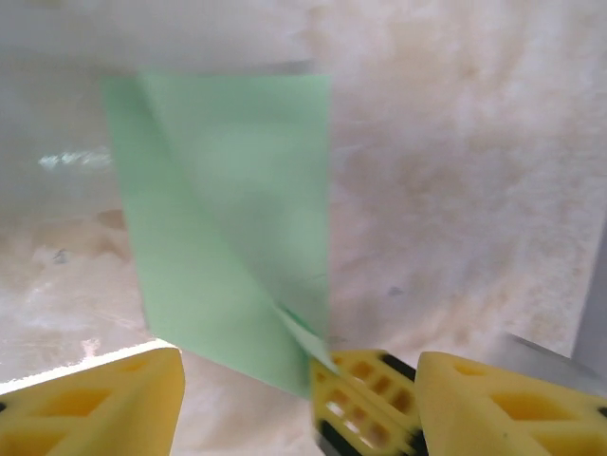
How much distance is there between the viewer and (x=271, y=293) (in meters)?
0.186

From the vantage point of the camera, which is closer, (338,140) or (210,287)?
(210,287)

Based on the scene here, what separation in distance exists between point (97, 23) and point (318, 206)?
0.117 m

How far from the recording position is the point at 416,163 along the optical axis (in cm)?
22.9

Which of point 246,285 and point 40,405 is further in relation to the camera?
point 246,285

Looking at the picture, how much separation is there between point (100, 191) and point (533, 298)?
43.4 cm

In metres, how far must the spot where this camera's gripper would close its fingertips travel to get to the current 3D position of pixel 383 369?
0.082

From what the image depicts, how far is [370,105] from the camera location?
0.195 m

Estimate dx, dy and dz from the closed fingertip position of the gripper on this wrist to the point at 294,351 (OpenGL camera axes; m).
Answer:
(-0.002, -0.032, -0.111)

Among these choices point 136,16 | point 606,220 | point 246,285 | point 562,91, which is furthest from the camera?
point 606,220

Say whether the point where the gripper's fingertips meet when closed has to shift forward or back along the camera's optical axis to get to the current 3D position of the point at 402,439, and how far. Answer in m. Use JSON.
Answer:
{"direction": "forward", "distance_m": 0.045}

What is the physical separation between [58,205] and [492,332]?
0.373 m

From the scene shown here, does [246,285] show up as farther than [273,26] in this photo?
Yes

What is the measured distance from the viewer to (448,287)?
0.287 meters

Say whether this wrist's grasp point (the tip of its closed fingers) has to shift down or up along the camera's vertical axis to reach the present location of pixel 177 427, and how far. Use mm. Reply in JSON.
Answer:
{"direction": "down", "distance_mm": 56}

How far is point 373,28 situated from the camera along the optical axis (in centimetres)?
18.5

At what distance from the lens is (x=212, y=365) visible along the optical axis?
175 millimetres

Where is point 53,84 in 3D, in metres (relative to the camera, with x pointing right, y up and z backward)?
(-0.076, 0.046, -0.115)

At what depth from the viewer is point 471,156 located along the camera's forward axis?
26.5cm

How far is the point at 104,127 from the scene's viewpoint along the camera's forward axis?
126mm

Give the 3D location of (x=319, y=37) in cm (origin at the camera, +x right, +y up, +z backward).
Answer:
(1.0, 8.7, -16.7)

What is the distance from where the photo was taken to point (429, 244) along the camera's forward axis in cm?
25.8

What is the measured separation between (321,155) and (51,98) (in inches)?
4.42

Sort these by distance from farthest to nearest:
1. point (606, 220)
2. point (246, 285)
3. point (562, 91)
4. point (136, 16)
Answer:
point (606, 220), point (562, 91), point (246, 285), point (136, 16)

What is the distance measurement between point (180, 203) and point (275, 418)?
13.5cm

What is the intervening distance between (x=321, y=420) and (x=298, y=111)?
13.6cm

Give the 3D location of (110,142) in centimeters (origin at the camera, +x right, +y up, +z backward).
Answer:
(-6.4, 3.0, -12.8)
